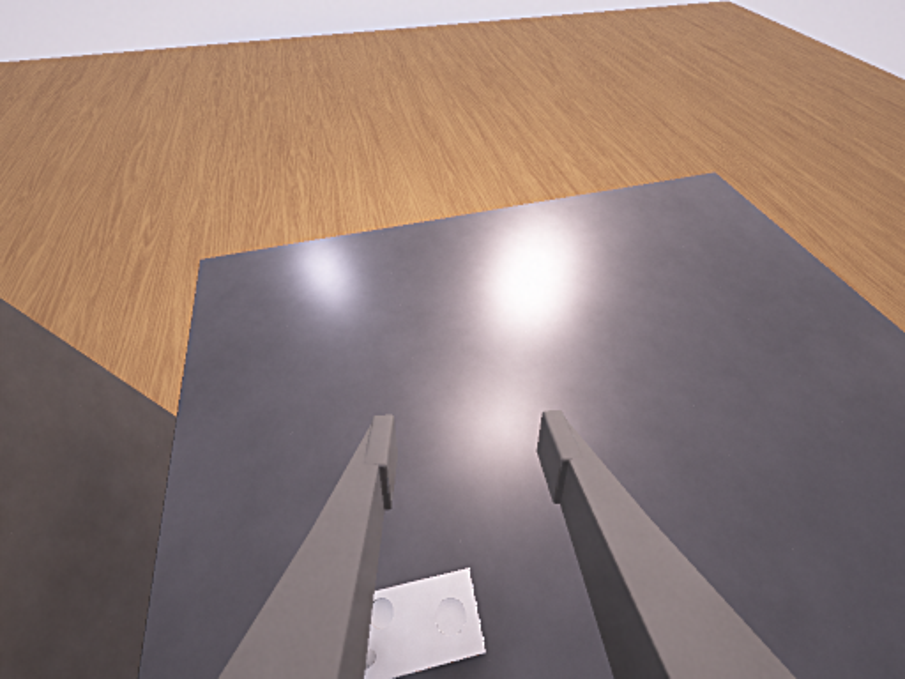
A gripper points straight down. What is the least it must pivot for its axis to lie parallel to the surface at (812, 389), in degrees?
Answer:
90°
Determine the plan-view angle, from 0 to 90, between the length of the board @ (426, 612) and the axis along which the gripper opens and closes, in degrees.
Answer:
10°
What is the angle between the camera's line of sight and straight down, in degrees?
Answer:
35°
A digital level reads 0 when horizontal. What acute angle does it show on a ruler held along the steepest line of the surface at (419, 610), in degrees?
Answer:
0°
